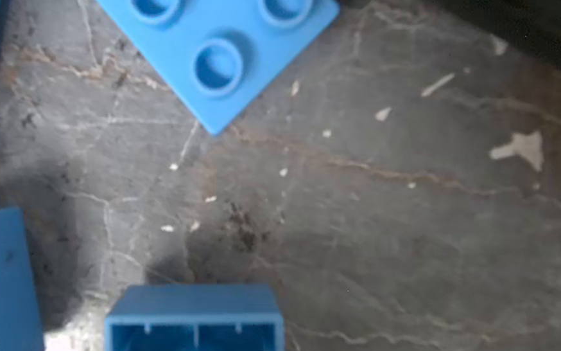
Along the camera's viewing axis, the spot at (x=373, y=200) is 4.0 inches out.
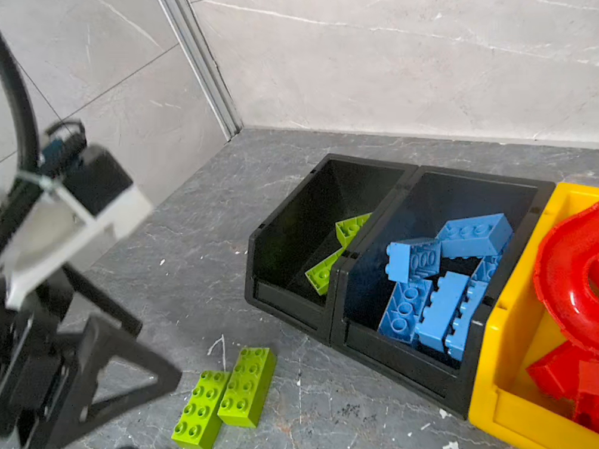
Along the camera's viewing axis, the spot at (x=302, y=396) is 13.8 inches out.
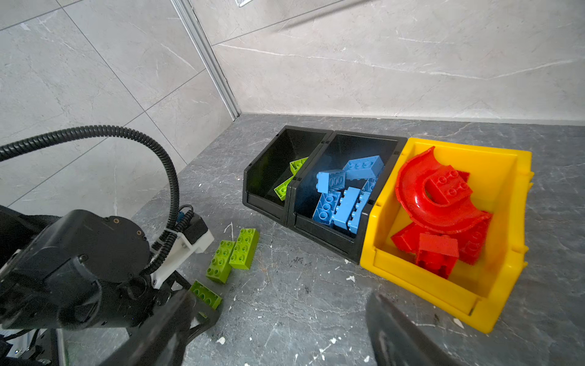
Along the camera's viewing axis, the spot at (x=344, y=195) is 14.0 inches out.
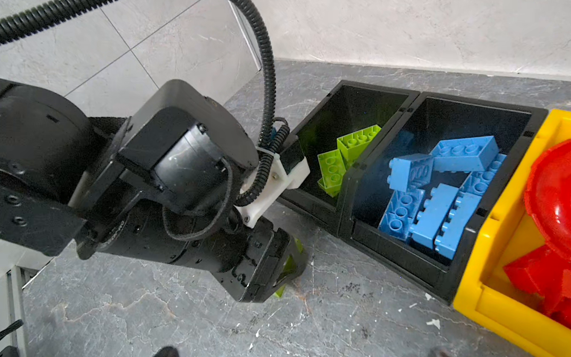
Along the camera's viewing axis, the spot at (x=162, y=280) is 16.4 inches out.
